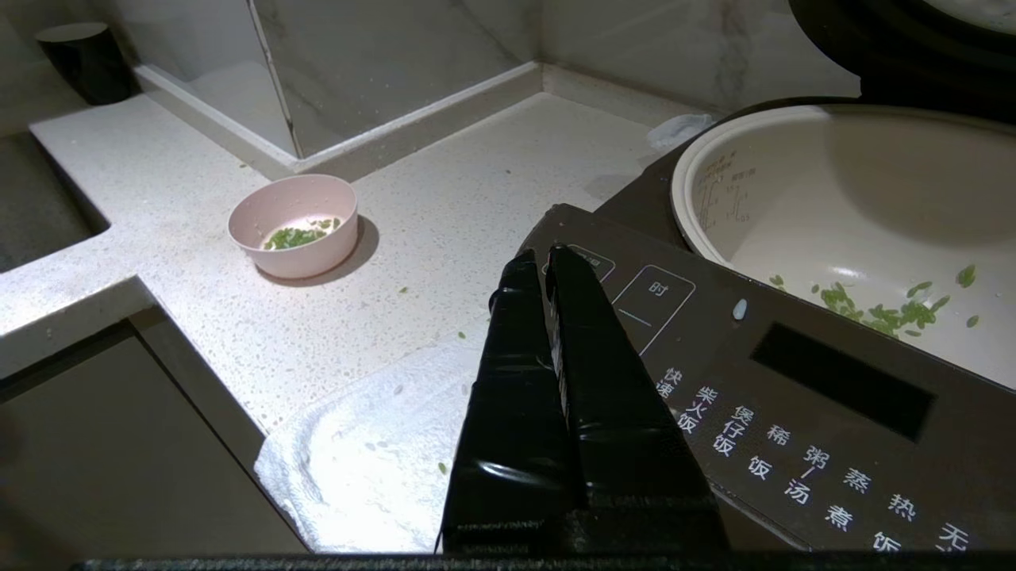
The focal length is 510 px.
Query: Bucketing x into two bins where bin 0 is the left half, which does the white inner pot at (x=855, y=195) fall in, column 0 or column 1?
A. column 0
B. column 1
Result: B
Query: If the robot turned its wrist camera as little as possible so that the white inner pot at (x=855, y=195) just slipped out of view, would it turn right or left?
A. left
B. right
Result: A
Query: Swinging the camera left or right: which one points it more at the white towel at (x=347, y=469)?
A. right
B. left
Result: B
Query: Turning the photo upside down by spinning it 180 degrees, on which side would the bowl at (x=305, y=199) appear, right or left?
A. right
B. left
Result: A
